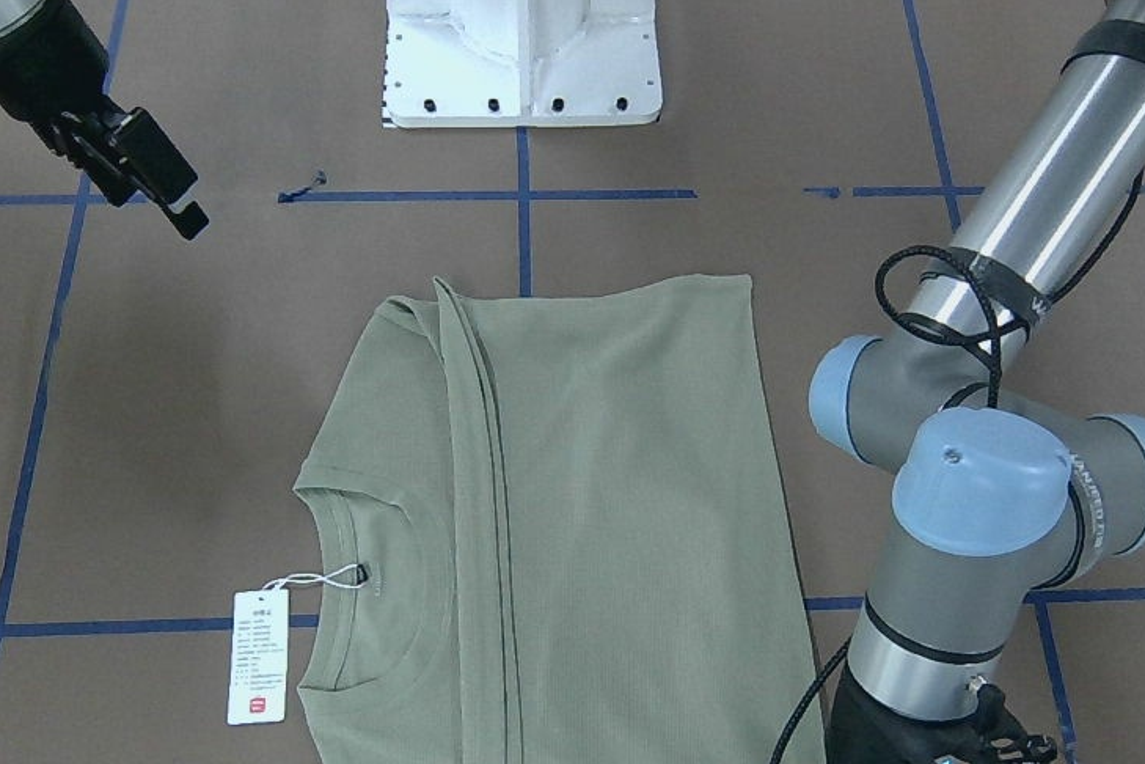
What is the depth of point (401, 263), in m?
0.963
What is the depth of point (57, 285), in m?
0.934
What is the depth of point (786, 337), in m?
0.951
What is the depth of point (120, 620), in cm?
81.6
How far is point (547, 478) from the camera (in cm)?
86.7
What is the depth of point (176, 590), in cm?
82.9
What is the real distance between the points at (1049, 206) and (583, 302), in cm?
40.1
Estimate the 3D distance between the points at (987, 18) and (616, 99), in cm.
41.3
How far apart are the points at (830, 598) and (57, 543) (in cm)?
60.2
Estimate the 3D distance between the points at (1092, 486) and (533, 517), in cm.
43.0
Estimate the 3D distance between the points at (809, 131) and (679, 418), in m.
0.353
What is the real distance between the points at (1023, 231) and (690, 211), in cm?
39.4
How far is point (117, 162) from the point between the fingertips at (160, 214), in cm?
8.0
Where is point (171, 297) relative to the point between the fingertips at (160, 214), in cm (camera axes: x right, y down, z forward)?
-4.5, 4.0, 13.3
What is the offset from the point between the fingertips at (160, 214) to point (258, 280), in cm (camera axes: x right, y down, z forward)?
2.4, 2.2, 15.0
